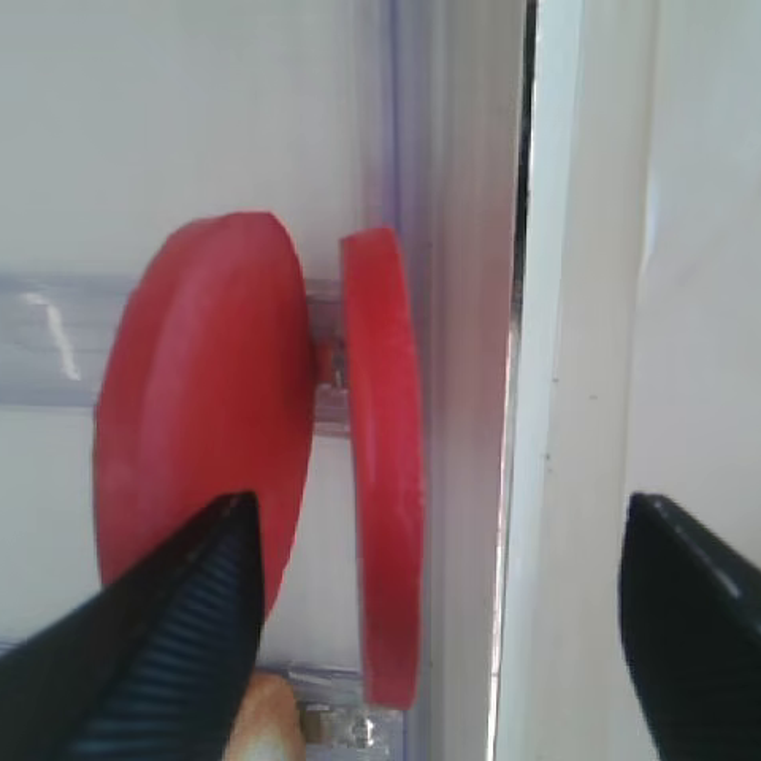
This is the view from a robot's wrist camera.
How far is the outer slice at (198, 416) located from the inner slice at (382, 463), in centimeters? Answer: Approx. 3.1cm
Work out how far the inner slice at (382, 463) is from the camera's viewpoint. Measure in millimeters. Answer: Approx. 101mm
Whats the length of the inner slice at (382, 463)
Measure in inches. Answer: Approx. 3.0in
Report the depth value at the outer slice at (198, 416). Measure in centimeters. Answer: Approx. 11.4cm
